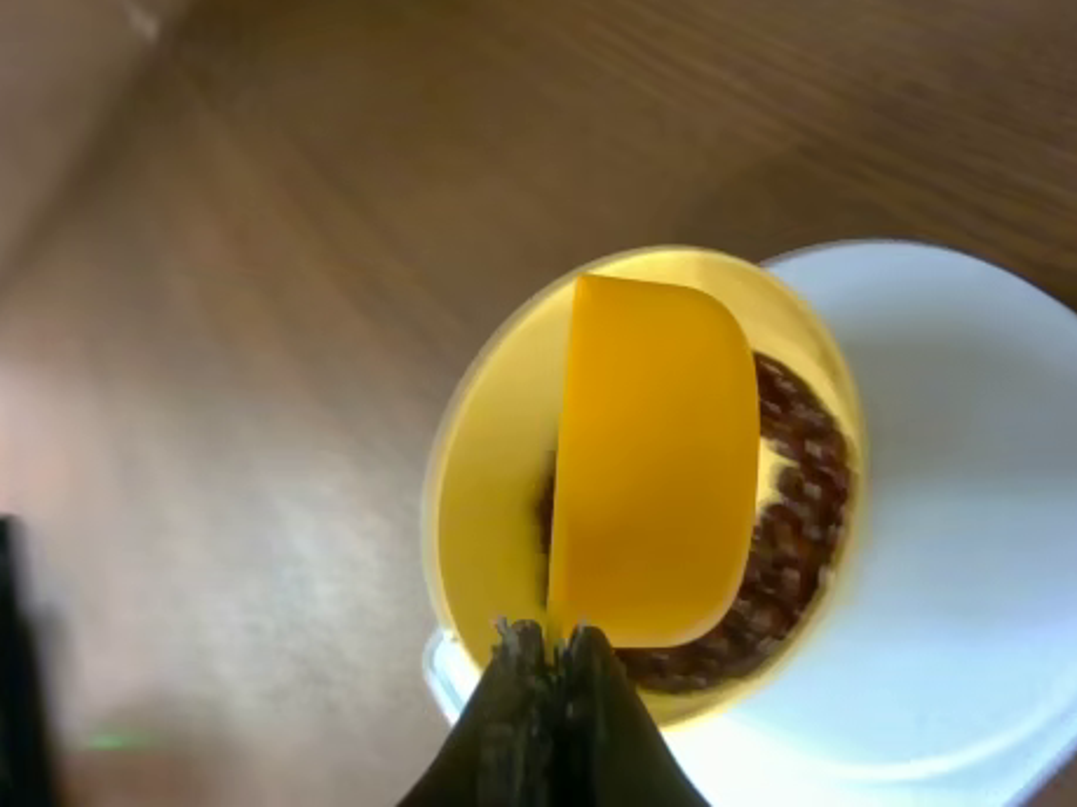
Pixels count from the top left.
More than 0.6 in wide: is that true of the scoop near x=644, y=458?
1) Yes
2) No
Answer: 1
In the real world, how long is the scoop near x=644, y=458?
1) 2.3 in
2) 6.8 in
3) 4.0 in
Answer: 1
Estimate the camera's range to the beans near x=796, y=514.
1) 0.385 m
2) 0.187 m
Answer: 2
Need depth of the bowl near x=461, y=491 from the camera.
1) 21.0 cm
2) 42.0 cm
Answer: 1
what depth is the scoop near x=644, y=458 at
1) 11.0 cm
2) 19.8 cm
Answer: 1
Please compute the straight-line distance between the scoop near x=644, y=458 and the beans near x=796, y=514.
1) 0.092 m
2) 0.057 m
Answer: 1
